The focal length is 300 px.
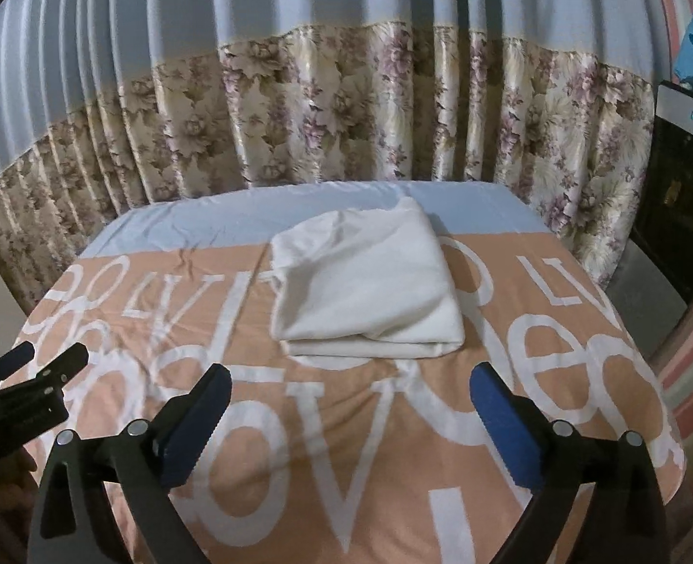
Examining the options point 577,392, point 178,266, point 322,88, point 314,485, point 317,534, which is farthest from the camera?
point 322,88

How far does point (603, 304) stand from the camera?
0.308m

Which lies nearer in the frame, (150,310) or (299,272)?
(299,272)

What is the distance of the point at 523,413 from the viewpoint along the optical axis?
0.072 m

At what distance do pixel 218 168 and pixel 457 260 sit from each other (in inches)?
31.79

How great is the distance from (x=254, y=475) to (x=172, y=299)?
0.935 ft

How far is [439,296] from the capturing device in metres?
0.288

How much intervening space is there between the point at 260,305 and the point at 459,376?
0.804ft

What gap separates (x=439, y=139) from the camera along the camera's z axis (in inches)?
27.80

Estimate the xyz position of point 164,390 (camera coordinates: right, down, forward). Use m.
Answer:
(-0.196, 0.116, 0.262)

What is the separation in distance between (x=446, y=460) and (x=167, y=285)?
0.436 m

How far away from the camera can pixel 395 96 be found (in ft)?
2.063

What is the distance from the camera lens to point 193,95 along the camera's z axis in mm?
670

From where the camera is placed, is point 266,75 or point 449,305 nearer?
point 449,305

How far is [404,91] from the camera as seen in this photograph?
622mm

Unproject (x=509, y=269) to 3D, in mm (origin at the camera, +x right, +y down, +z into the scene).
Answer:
(233, -19, 383)

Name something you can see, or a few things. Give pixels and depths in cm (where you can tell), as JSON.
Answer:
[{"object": "dark appliance", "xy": [684, 206]}, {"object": "white garment", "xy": [366, 289], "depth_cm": 30.6}]

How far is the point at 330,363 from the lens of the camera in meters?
0.289
